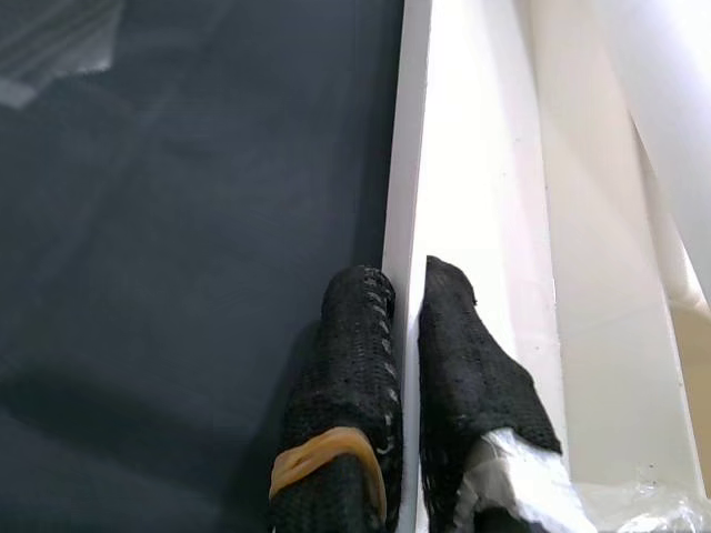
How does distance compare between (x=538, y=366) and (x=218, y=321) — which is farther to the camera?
(x=538, y=366)

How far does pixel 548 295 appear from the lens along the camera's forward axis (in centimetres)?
17.9

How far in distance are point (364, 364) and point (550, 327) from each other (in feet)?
0.440

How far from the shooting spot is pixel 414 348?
0.077m

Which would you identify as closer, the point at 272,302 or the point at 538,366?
the point at 272,302

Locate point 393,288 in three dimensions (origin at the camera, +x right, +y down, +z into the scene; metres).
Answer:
(0.008, 0.006, 0.096)

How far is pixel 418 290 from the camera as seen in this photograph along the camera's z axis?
8.7 centimetres

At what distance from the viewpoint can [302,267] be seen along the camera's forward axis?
121mm

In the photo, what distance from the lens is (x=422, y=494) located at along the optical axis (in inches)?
2.81

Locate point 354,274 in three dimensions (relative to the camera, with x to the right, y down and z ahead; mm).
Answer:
(0, 3, 79)

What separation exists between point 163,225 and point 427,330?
0.253ft

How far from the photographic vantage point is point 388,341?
69 millimetres

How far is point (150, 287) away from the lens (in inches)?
4.23

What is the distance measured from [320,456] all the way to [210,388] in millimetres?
52

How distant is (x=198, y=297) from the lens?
0.110m

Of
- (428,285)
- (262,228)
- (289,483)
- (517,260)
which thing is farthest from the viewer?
(517,260)

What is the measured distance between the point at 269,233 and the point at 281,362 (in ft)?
0.117

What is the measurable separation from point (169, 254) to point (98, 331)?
2.4 centimetres

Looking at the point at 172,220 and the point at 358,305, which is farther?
the point at 172,220

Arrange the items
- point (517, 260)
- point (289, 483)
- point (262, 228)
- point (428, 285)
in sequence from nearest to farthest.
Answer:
point (289, 483), point (428, 285), point (262, 228), point (517, 260)

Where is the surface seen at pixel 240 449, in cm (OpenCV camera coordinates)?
(-2.5, 4.1, 9.8)

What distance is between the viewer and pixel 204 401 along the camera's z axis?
0.100m

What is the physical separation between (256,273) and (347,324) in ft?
0.179
